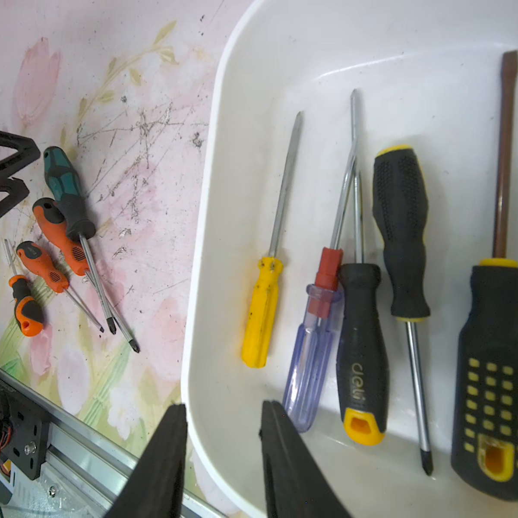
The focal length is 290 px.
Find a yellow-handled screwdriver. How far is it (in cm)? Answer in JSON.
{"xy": [266, 290], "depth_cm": 19.0}
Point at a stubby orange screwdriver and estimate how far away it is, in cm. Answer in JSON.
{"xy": [36, 260], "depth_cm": 33.2}
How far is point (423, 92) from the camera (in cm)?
16.4
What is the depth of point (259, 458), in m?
0.159
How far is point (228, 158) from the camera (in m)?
0.168
